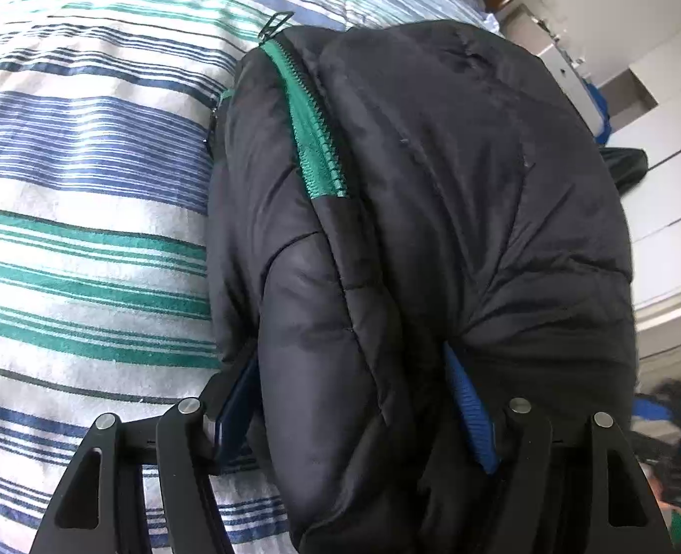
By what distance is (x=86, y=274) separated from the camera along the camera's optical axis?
85 mm

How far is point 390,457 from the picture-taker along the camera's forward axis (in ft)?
0.255

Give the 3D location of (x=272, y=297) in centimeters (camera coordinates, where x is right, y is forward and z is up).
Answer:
(-2.1, 9.3, -0.6)

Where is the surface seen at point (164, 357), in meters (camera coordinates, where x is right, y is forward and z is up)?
(-0.063, 0.095, -0.029)

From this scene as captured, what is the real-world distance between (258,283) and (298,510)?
7.3cm

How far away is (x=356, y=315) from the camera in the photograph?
86 millimetres

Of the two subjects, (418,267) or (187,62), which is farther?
(187,62)

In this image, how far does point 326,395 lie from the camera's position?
0.256ft

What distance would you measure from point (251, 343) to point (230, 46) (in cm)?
18.3

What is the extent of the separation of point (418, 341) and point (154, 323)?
9.6cm

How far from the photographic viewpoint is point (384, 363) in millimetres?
85

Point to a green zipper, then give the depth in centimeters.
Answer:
(312, 130), 10.2 centimeters

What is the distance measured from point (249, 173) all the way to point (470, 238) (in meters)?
0.089

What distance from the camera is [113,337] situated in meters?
0.086

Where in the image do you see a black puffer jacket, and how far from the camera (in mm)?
(441,214), 111 mm

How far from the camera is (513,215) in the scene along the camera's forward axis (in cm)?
12.0

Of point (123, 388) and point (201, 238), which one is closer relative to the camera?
point (123, 388)

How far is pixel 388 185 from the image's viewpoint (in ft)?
0.353

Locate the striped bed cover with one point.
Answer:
(77, 244)
